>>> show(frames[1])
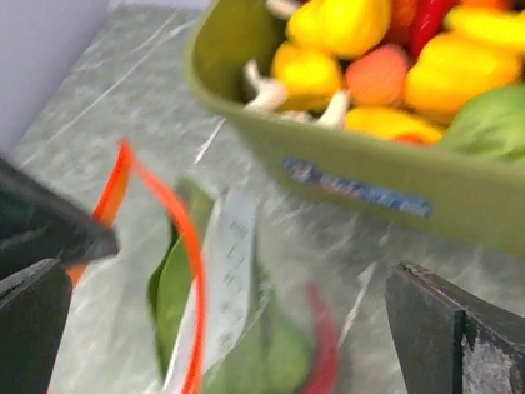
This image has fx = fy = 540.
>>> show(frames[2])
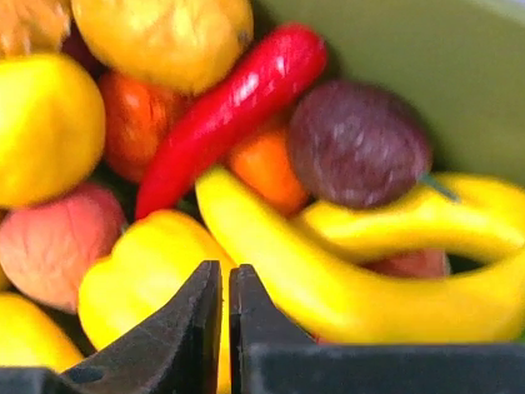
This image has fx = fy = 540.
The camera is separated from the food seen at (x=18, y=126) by 0.229 m.
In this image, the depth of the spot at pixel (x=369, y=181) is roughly 0.224 m.
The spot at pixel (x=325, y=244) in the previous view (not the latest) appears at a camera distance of 0.498 m.
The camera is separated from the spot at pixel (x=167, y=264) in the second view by 0.230 m.
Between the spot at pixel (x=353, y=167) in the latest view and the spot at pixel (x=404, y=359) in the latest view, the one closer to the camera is the spot at pixel (x=404, y=359) in the latest view.
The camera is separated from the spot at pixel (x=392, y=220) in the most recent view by 0.235 m.
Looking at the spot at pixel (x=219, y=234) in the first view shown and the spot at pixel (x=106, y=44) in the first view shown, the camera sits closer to the spot at pixel (x=219, y=234) in the first view shown.
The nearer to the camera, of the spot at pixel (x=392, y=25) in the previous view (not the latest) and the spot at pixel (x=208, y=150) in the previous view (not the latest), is the spot at pixel (x=392, y=25) in the previous view (not the latest).
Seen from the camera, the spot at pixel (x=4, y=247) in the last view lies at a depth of 0.252 m.
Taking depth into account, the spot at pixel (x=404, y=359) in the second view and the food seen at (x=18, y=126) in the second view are 0.229 m apart.
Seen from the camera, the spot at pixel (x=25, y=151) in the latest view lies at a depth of 0.233 m.
